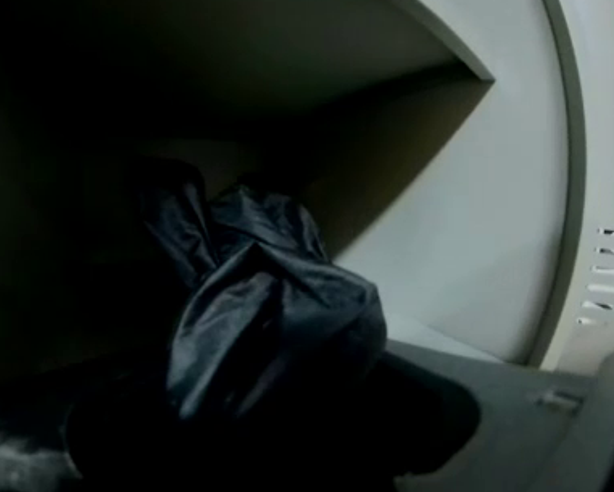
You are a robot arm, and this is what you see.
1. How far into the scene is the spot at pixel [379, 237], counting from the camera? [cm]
Its depth is about 23.5 cm.
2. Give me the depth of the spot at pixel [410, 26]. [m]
Approximately 0.109 m.
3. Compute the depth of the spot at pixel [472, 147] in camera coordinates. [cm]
15.3 cm from the camera.
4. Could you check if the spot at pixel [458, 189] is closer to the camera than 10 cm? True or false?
False
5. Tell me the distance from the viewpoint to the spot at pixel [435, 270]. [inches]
The spot at pixel [435, 270] sits about 7.7 in away.
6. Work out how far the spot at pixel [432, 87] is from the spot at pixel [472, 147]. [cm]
roughly 5.9 cm
